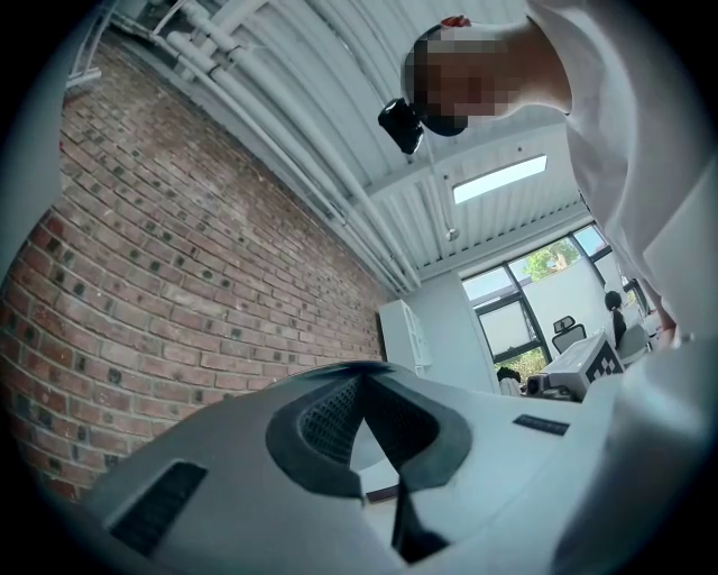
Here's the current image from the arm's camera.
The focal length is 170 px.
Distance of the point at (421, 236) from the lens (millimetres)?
Depth: 2332 mm.
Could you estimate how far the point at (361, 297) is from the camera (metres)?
Close to 1.623 m.
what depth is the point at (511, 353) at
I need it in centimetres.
207.0 cm.
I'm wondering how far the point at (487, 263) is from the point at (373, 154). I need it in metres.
I'd say 2.536 m.
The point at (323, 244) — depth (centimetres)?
It's roughly 134.8 cm from the lens.
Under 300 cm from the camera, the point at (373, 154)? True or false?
True
